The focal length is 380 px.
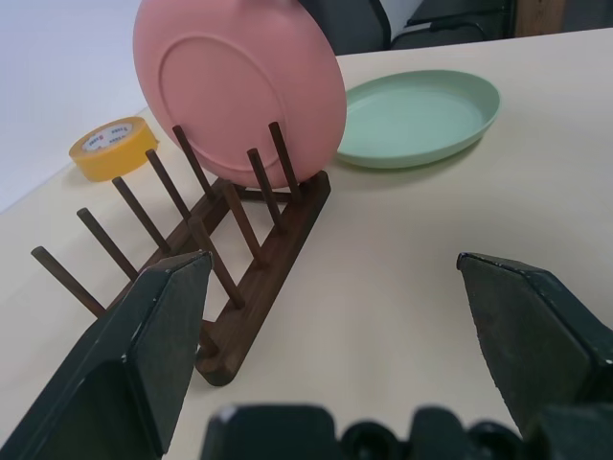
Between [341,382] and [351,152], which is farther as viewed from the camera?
[351,152]

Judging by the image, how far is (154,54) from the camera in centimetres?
26.6

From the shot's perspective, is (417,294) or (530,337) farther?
(417,294)

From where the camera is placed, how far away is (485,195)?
299 millimetres

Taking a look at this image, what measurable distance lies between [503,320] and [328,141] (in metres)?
0.217

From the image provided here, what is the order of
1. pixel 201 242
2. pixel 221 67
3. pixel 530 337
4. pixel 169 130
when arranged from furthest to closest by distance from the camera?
pixel 169 130 → pixel 221 67 → pixel 201 242 → pixel 530 337

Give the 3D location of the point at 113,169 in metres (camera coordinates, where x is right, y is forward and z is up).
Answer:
(-0.252, 0.496, 0.086)

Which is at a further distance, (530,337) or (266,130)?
(266,130)

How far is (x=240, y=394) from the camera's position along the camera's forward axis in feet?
0.734

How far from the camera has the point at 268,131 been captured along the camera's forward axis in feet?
0.913

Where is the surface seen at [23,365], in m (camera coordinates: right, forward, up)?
(-0.215, 0.287, -0.101)

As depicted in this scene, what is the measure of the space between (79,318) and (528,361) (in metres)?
0.331

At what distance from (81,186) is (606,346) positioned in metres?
0.578

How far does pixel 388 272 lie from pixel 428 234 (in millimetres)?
47

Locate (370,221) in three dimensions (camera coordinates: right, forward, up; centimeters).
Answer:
(5.4, 30.9, 1.0)

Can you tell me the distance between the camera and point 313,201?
0.318 metres

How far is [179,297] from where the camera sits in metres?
0.078

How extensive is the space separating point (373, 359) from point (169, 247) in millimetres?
186

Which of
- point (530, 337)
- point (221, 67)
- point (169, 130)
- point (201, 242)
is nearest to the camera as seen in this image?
point (530, 337)

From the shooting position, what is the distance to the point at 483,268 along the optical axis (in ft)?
0.303

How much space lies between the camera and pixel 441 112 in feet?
1.324

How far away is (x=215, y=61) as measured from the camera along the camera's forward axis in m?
0.252

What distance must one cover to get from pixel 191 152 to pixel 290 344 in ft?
0.591
